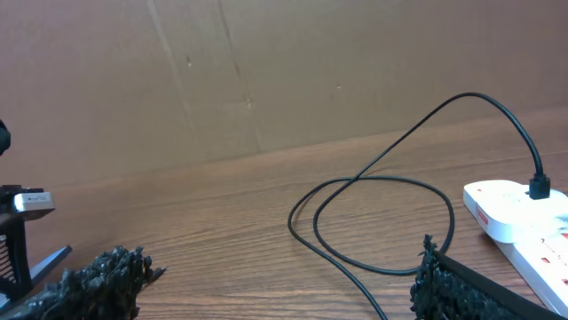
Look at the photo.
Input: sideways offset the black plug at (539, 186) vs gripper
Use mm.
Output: right: 230 millimeters
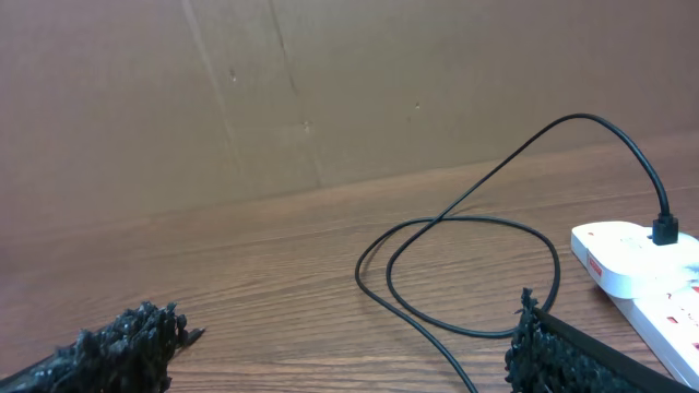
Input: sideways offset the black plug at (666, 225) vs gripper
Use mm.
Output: right: 231 millimeters
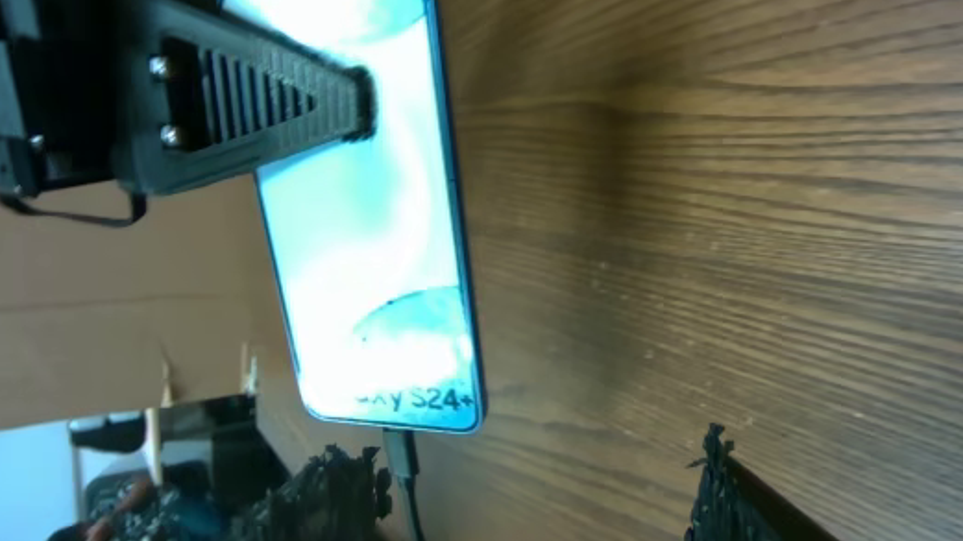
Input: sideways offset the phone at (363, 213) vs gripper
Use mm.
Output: left: 59 millimeters
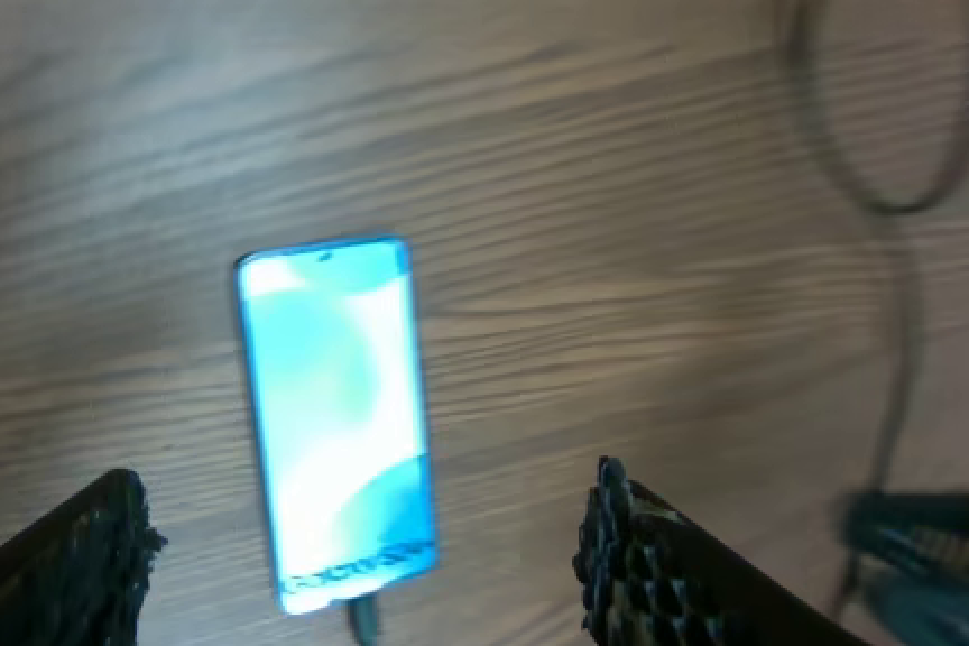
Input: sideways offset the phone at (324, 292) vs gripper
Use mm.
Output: left: 23 millimeters
